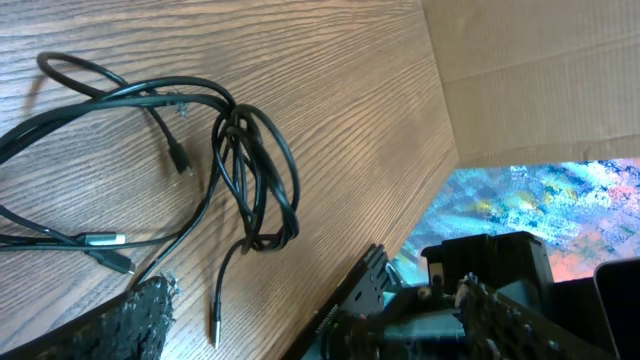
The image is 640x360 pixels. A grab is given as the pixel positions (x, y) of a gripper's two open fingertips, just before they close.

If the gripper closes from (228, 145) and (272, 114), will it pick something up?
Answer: Yes

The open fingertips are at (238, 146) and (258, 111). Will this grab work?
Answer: Yes

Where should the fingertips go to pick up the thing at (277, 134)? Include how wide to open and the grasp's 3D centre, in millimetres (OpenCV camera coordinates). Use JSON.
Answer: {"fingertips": [[263, 168], [281, 158]], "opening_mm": 25, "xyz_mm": [-48, -17, 326]}

